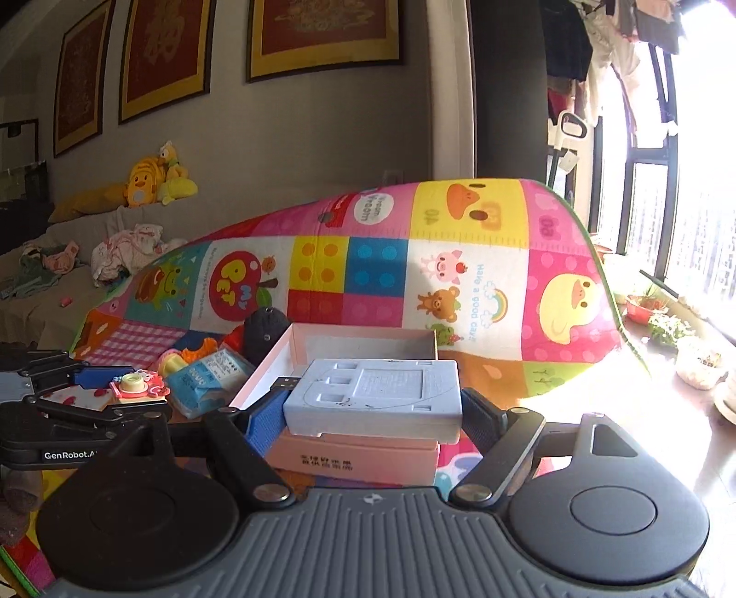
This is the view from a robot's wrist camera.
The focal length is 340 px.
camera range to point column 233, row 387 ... 386 mm
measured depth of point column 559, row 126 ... 1113 mm
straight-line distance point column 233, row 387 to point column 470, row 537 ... 392 mm
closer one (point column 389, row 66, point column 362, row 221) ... point column 362, row 221
